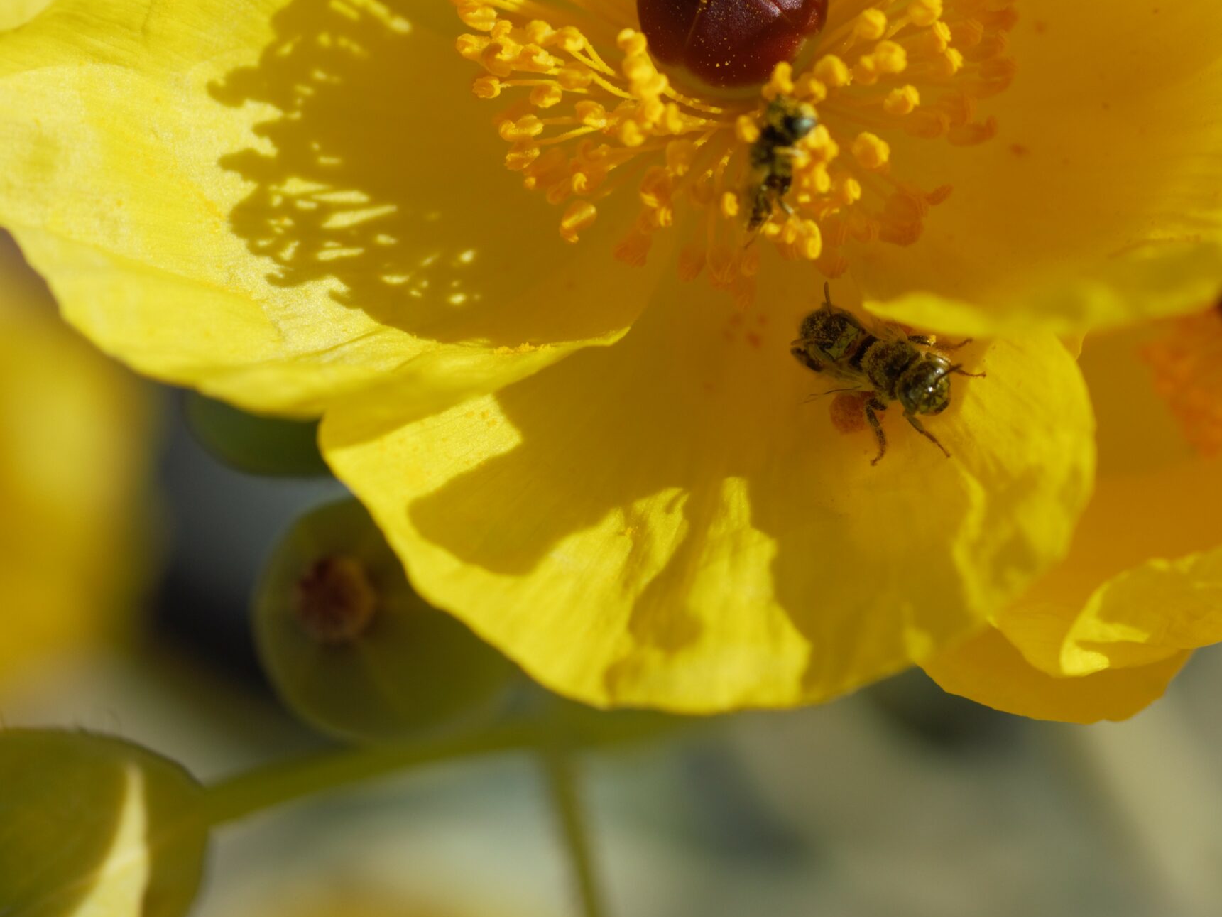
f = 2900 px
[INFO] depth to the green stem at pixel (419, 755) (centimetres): 13
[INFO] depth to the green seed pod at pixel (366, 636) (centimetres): 12
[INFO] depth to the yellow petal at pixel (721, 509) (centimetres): 11
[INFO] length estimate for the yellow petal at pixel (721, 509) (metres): 0.03
